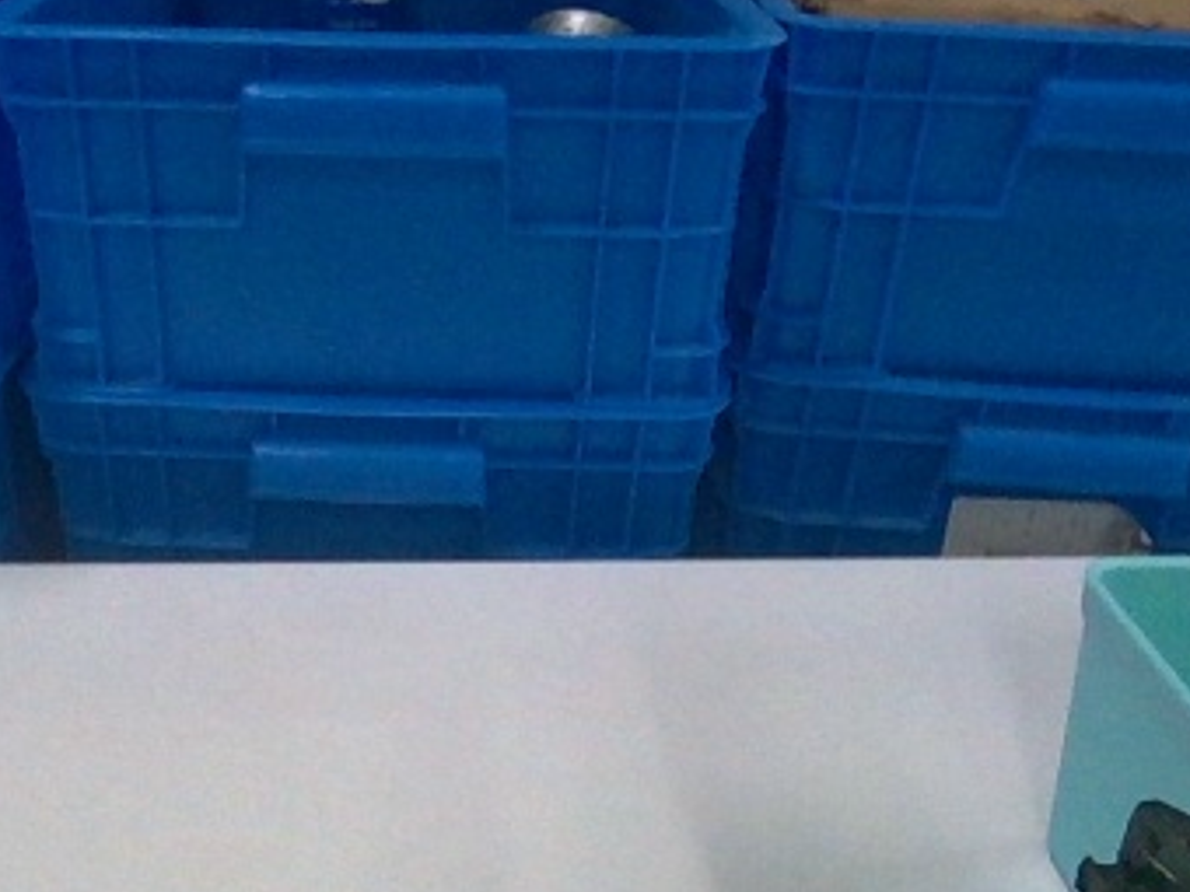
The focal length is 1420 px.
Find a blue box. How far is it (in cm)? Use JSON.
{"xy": [449, 208], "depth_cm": 57.4}
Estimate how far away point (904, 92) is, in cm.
58.5
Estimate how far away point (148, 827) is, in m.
0.47
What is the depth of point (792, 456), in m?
0.67
